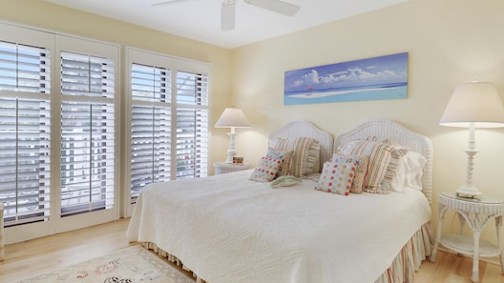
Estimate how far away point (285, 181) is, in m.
2.766
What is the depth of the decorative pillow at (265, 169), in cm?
308.4
